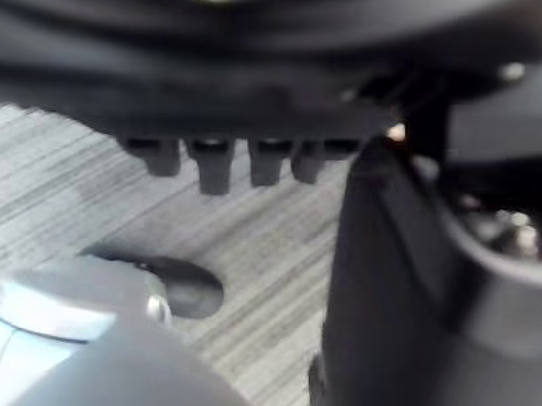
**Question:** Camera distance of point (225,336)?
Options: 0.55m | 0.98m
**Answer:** 0.55m

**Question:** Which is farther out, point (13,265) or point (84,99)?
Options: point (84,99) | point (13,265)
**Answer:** point (13,265)

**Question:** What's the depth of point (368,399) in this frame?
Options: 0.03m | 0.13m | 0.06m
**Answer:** 0.06m

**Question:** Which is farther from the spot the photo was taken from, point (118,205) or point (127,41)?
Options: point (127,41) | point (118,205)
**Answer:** point (118,205)

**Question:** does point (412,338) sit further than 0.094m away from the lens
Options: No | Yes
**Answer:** No

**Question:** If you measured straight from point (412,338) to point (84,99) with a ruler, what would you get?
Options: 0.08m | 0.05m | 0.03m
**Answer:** 0.05m

